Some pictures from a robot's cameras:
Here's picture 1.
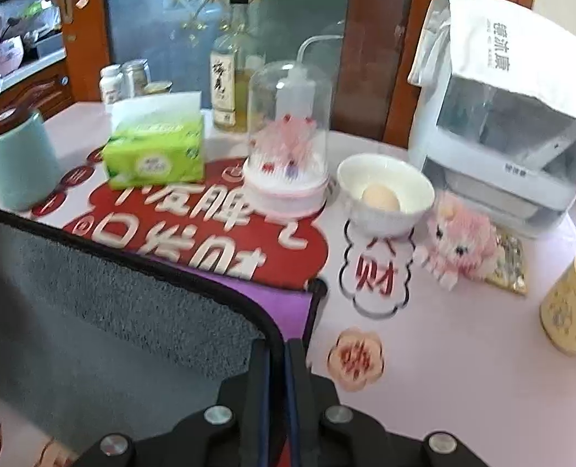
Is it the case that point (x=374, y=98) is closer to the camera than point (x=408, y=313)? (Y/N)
N
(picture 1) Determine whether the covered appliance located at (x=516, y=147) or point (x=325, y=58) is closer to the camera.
The covered appliance located at (x=516, y=147)
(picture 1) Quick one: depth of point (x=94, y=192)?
0.415 m
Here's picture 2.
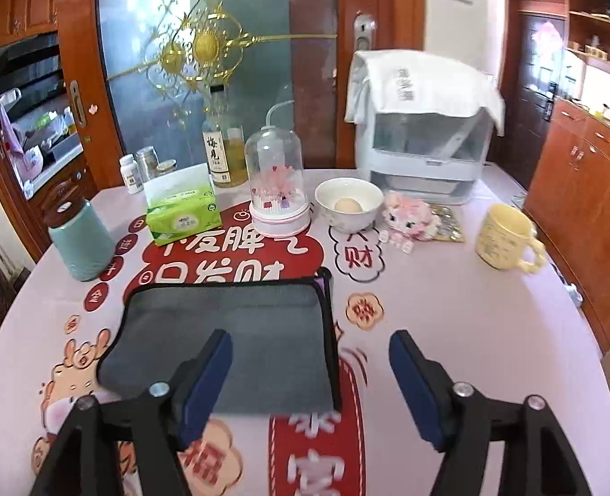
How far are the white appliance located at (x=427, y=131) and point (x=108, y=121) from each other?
0.796 m
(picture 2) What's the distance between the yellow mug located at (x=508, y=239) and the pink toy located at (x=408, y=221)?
0.169 m
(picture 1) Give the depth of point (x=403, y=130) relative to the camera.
0.554 m
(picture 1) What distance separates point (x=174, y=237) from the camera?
0.361 m
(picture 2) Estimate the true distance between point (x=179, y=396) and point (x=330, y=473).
0.226 m
